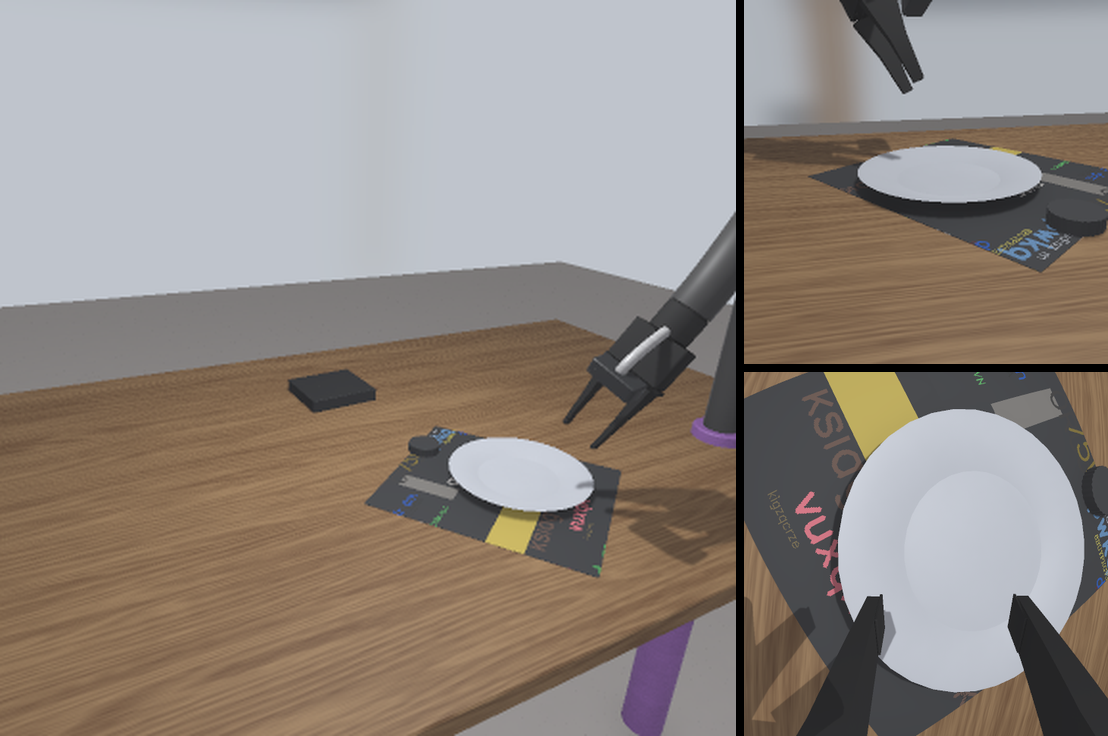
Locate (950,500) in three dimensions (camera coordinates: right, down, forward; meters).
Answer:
(0.019, -0.040, 0.229)

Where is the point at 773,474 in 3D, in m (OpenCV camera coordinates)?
(-0.102, -0.054, 0.184)

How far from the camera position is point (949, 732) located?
0.793 ft

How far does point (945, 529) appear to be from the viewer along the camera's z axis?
228 millimetres

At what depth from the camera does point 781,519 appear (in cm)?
18.8

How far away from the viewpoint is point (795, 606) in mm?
193

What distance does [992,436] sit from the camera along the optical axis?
0.231m

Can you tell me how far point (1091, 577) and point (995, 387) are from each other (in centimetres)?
21.8

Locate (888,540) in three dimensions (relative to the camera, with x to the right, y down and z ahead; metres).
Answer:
(-0.025, -0.009, 0.207)

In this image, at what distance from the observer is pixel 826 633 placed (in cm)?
20.1

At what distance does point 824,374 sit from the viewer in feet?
0.630

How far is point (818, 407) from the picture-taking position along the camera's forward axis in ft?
0.632

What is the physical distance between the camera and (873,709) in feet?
0.706

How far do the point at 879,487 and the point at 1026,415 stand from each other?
0.539 feet
